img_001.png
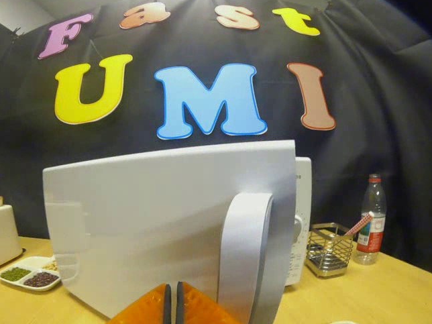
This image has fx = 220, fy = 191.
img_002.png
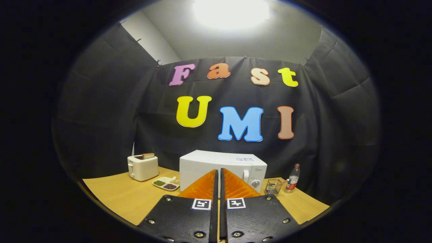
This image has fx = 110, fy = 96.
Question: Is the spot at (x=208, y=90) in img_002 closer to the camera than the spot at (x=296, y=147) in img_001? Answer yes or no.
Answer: No.

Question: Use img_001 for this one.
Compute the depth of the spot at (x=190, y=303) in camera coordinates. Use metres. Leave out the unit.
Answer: 0.099

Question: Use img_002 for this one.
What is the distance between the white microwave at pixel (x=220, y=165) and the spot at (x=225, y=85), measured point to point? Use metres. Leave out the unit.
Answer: 0.756

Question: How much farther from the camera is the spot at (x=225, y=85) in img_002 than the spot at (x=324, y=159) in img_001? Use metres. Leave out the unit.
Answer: 0.241

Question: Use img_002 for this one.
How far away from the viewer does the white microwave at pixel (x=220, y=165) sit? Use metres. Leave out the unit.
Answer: 0.445

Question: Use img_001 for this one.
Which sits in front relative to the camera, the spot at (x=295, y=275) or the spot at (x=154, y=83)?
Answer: spot at (x=295, y=275)

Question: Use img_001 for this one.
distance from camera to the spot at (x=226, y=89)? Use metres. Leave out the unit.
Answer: 0.682

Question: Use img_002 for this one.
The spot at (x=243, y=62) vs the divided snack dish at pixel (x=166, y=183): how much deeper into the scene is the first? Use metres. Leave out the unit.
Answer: 0.410

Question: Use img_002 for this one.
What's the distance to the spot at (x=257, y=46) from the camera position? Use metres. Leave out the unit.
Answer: 1.406

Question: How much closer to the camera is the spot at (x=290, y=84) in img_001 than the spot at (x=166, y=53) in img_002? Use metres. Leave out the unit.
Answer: 0.737

